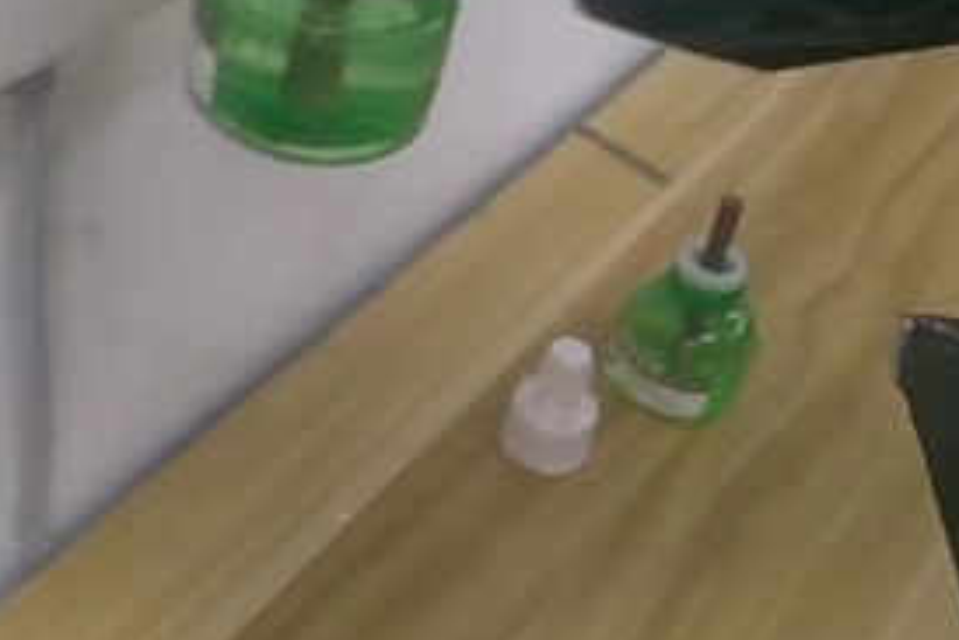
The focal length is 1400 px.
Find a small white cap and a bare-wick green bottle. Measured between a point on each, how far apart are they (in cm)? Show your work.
Small white cap: at (551, 407), depth ≈ 41.2 cm
Bare-wick green bottle: at (680, 333), depth ≈ 43.1 cm
Offset in the image plane ≈ 4.8 cm
Depth offset = 43.1 − 41.2 = 1.9 cm
Straight-line distance = √(offset in the image plane² + depth offset²) = √(4.8² + 1.9²) = 5.2 cm
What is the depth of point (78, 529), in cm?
39.8
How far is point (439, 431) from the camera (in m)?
0.433
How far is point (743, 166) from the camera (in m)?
0.559
